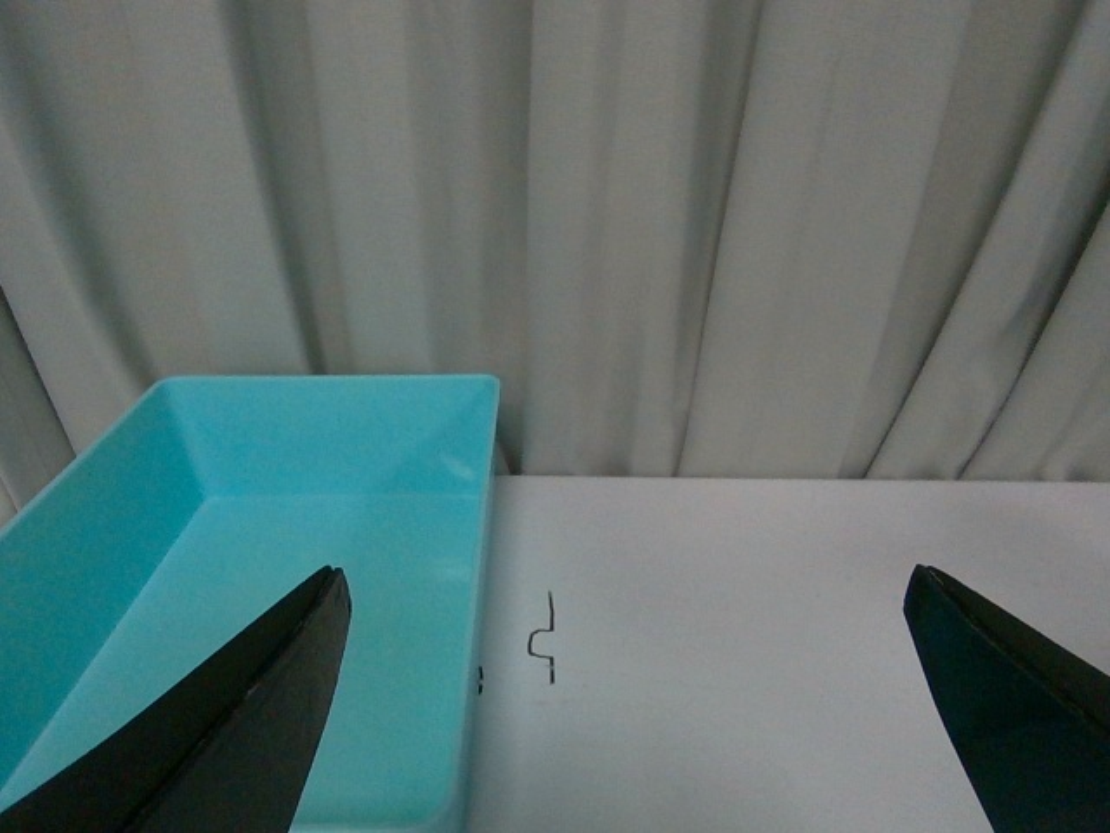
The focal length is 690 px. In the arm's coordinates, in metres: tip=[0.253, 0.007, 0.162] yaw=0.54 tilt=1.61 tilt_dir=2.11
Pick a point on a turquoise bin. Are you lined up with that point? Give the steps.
Turquoise bin: at (226, 573)
Where the gripper would land if it went straight down: below the picture
Gap right in the picture ≈ -0.224 m
Gap up in the picture ≈ 0.284 m
Picture right, in the arm's axes = (cos(yaw), sin(yaw)) = (cos(0.54), sin(0.54)) = (0.858, 0.514)
Picture up, in the arm's axes = (-sin(yaw), cos(yaw)) = (-0.514, 0.858)
Move = gap right · picture right + gap up · picture up = -0.224 · (0.858, 0.514) + 0.284 · (-0.514, 0.858) = (-0.338, 0.129) m
New position = tip + move = (0.253, 0.007) + (-0.338, 0.129) = (-0.085, 0.136) m
Distance to move = √((-0.338)² + 0.129²) = 0.362 m
Lined up (within 0.02 m)? 0.362 ≥ 0.02, so no
